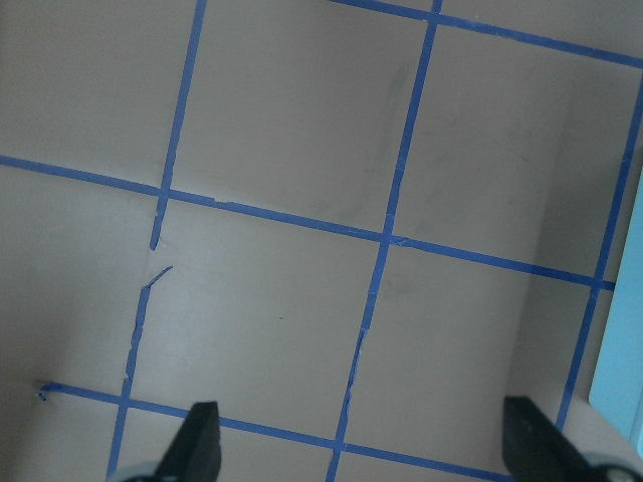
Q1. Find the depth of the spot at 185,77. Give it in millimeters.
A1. 499 mm from the camera.

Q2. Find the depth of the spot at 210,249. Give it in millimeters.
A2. 512 mm from the camera.

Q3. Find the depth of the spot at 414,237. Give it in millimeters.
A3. 512 mm from the camera.

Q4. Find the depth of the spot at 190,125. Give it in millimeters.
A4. 502 mm from the camera.

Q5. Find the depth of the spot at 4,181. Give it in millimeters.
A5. 505 mm from the camera.

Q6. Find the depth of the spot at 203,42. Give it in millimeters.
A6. 496 mm from the camera.

